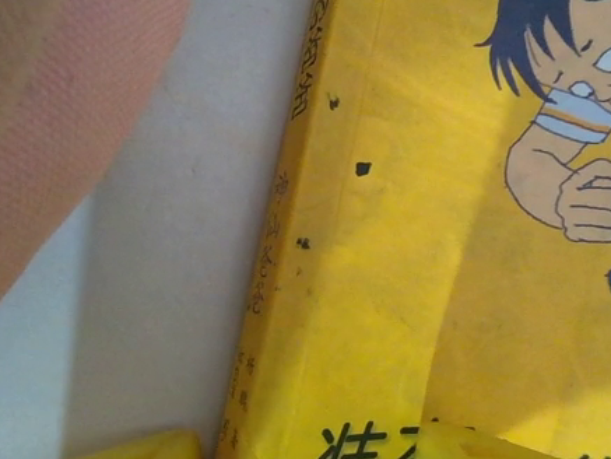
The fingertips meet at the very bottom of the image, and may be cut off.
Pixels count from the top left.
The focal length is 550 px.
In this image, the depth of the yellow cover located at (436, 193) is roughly 9.0 cm.
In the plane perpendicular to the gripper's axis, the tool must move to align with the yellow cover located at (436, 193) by 2.1 cm to the right and 4.0 cm up.
